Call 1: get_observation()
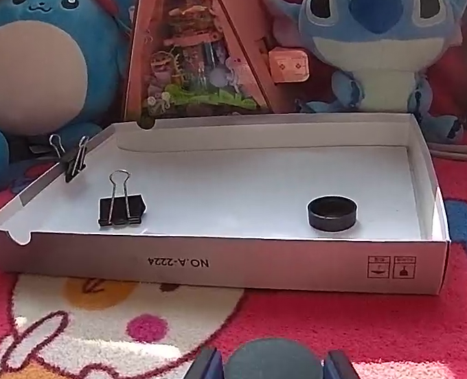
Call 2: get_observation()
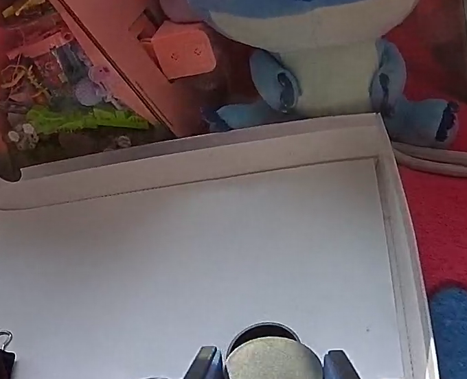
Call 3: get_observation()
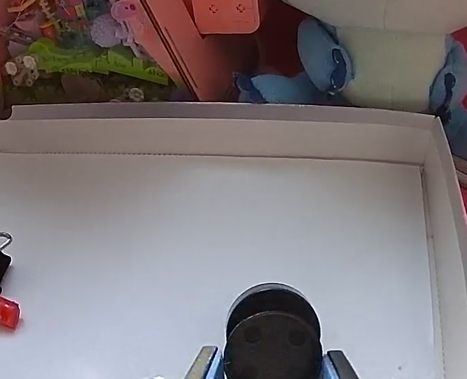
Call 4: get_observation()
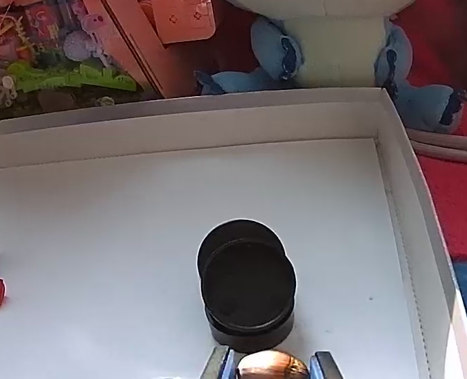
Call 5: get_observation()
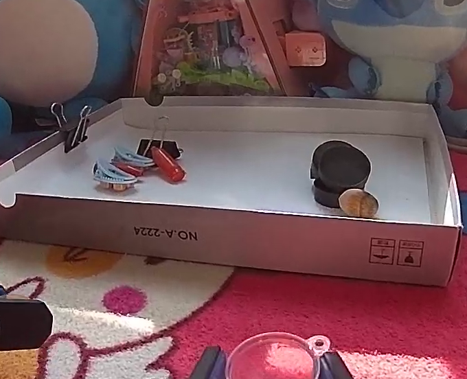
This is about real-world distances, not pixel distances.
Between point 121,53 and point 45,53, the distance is 8.1 centimeters.
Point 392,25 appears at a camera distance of 40.7 centimeters.
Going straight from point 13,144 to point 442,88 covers 42.7 centimeters.
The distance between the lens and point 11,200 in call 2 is 36.5 centimeters.
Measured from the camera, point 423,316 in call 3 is 19.6 centimeters away.
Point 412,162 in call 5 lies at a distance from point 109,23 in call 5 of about 33.1 centimeters.
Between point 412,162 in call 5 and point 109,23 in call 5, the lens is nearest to point 412,162 in call 5.
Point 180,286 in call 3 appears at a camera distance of 22.1 centimeters.
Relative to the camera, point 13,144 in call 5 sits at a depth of 50.5 centimeters.
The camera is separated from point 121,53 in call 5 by 52.1 centimeters.
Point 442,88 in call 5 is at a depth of 42.9 centimeters.
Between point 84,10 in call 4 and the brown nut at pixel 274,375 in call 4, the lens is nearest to the brown nut at pixel 274,375 in call 4.
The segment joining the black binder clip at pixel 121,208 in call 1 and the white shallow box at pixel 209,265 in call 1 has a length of 11.8 centimeters.
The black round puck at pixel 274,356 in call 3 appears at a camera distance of 15.6 centimeters.
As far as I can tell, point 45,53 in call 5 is 48.9 centimeters from the camera.
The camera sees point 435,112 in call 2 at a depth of 29.4 centimeters.
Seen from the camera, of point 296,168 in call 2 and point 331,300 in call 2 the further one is point 296,168 in call 2.
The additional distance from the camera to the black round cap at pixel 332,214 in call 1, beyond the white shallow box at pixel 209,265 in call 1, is 6.1 centimeters.
